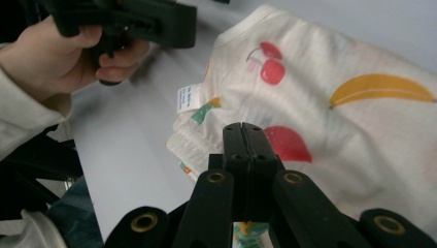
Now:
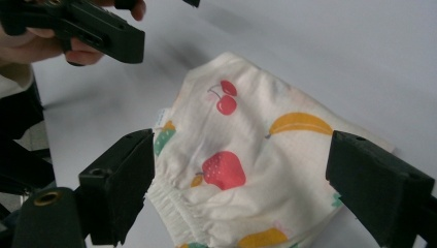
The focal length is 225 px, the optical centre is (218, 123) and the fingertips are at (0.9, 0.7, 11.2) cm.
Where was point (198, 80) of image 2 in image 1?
[232, 45]
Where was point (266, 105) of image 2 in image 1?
[323, 69]
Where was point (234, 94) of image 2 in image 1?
[279, 57]
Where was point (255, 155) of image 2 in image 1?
[319, 130]
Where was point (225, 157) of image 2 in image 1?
[279, 133]
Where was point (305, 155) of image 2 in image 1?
[387, 132]
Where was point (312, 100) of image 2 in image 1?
[393, 56]
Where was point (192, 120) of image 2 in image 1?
[233, 95]
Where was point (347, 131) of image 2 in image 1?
out of view
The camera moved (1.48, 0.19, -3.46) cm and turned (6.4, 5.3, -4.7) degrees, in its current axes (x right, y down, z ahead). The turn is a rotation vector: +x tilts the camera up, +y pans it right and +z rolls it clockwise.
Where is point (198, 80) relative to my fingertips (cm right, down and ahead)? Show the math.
Match in image 1: (232, 45)
Lens distortion: small
Without the rotation = (232, 45) rotated by (-6.4, -5.3, 4.7) degrees = (216, 73)
Parallax in x = 216 − 198 = 18 px
Pixels from centre = 216 − 218 = -2 px
Depth = (focal length × move right − pixels from centre × move ahead) / parallax = (225 × 1.48 − (-2) × (-3.46)) / 18 = (333 − 6.92) / 18 = 326.08 / 18 = 18.1 cm
Right of the camera = (x − centre x) × depth / focal length = (198 − 218) × 18.1 / 225 = -1.6 cm
Down from the camera = (y − centre y) × depth / focal length = (80 − 123) × 18.1 / 225 = -3.5 cm
From the fingertips = (right, down, depth) − fingertips = (-1.6, -3.5, 18.1) − (0.9, 0.7, 11.2) = (-2.5, -4.2, 6.9) cm
Is that point where the fingertips would close? no
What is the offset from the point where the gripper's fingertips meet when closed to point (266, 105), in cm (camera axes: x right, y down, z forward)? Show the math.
Match in image 1: (323, 69)
Lens distortion: small
Without the rotation = (323, 69) rotated by (-6.4, -5.3, 4.7) degrees = (300, 104)
Parallax in x = 300 − 266 = 34 px
Pixels from centre = 300 − 218 = 82 px
Depth = (focal length × move right − pixels from centre × move ahead) / parallax = (225 × 1.48 − 82 × (-3.46)) / 34 = (333 − (-283.72)) / 34 = 616.72 / 34 = 18.1 cm
Right of the camera = (x − centre x) × depth / focal length = (266 − 218) × 18.1 / 225 = 3.9 cm
Down from the camera = (y − centre y) × depth / focal length = (105 − 123) × 18.1 / 225 = -1.4 cm
From the fingertips = (right, down, depth) − fingertips = (3.9, -1.4, 18.1) − (0.9, 0.7, 11.2) = (3.0, -2.1, 6.9) cm
Is that point where the fingertips would close? no
